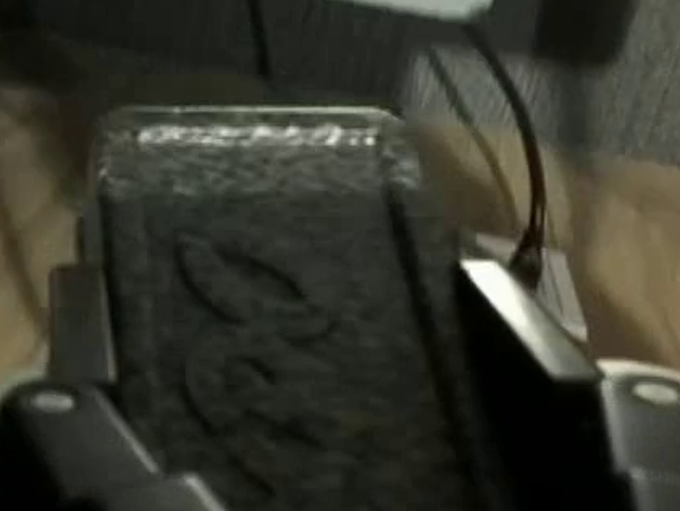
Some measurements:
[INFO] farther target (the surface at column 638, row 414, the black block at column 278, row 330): black block at column 278, row 330
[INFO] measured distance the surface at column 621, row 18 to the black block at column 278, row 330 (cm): 121
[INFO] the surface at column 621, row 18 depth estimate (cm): 131
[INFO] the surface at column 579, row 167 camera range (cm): 126
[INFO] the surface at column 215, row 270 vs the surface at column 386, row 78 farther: surface at column 386, row 78
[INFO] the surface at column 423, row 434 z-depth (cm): 15
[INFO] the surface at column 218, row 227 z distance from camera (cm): 16
